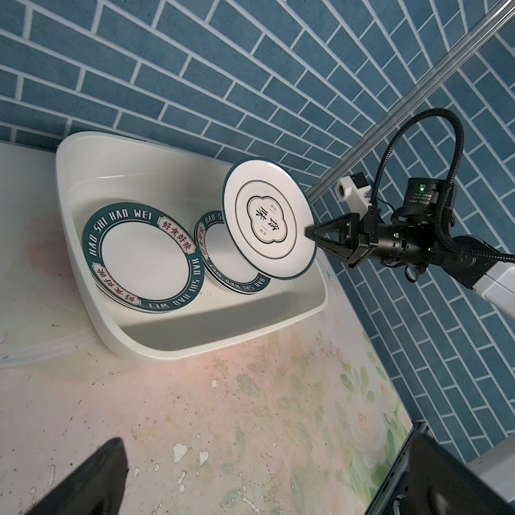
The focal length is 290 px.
The plastic bin located at <222, 329> lies to the gripper's left.
In the pointing direction, the distance still to close between the jaws and the plastic bin located at <222, 329> is 34.0 cm.
In the gripper's forward direction, the gap from the tips to the black-rimmed cloud emblem located at <269, 225> measures 34.9 cm.
